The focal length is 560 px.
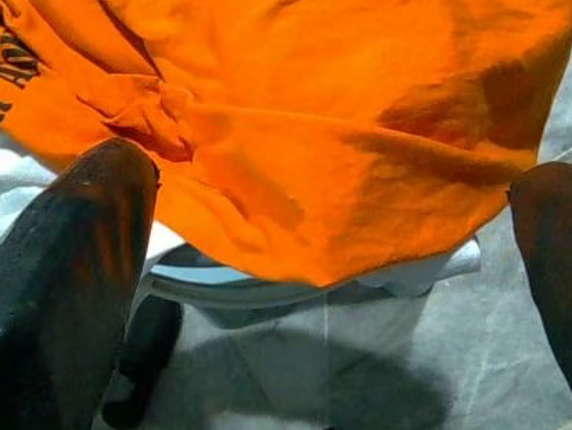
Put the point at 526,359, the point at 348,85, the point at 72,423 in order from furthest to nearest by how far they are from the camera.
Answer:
the point at 526,359 > the point at 348,85 > the point at 72,423

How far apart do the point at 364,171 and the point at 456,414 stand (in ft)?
2.087

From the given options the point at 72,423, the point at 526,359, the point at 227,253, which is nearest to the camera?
the point at 72,423

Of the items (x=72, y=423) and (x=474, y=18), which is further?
(x=474, y=18)

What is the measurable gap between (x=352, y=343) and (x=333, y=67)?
2.069 ft

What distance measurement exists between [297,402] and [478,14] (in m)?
0.658

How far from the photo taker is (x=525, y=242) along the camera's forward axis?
0.332 feet

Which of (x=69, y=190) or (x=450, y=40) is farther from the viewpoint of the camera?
(x=450, y=40)

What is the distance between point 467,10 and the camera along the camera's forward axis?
213 mm

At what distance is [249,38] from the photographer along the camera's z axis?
0.698 ft

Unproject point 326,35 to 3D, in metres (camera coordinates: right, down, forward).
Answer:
(0.015, -0.067, 0.205)

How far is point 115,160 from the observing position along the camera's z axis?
9.0cm

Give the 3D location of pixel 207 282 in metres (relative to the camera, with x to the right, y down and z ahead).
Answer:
(-0.039, 0.034, 0.282)

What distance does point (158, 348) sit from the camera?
0.798 metres

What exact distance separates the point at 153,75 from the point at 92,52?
38 millimetres

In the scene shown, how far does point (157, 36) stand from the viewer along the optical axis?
0.858 feet

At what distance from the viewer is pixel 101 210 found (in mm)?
76

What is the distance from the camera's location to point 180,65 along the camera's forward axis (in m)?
0.259

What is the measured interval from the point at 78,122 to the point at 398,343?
605 millimetres

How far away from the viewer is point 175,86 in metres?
0.263

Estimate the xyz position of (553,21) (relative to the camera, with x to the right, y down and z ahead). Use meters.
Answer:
(0.115, -0.082, 0.231)

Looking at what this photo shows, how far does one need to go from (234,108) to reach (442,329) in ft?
2.081

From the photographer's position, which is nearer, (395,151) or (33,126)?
(395,151)
